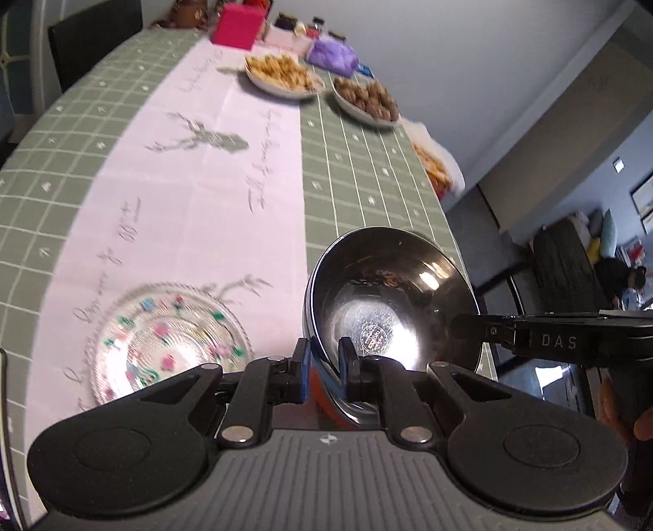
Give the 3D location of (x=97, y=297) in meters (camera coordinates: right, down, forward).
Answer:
(-0.233, 0.026, 0.244)

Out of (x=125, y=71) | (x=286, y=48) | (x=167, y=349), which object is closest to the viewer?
(x=167, y=349)

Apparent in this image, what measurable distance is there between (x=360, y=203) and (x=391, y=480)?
472mm

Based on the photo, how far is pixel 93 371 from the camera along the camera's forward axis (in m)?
0.201

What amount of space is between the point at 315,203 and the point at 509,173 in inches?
104.17

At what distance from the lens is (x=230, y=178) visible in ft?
1.310

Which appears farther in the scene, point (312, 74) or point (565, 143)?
point (565, 143)

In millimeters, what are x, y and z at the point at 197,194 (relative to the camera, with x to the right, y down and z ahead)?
(-168, -102, 362)

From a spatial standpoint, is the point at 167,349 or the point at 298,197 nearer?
the point at 167,349

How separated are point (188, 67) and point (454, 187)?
1030 mm

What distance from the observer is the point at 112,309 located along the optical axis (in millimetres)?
226

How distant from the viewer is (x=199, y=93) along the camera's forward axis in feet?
1.562

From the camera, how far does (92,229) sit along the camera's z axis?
0.896 ft

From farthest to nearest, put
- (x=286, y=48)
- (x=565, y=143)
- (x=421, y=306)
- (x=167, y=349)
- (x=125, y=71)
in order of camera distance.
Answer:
1. (x=565, y=143)
2. (x=286, y=48)
3. (x=125, y=71)
4. (x=167, y=349)
5. (x=421, y=306)

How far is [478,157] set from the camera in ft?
4.646

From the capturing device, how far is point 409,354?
205mm

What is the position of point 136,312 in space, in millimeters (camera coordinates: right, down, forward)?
(-175, 37, 240)

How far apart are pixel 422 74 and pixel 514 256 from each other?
195.1 centimetres

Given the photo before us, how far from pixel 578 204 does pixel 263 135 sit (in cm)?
272.1

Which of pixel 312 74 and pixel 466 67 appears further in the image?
pixel 466 67

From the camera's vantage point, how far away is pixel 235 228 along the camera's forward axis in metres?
0.361

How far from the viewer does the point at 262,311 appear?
32.2cm

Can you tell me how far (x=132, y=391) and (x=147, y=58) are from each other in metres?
0.705
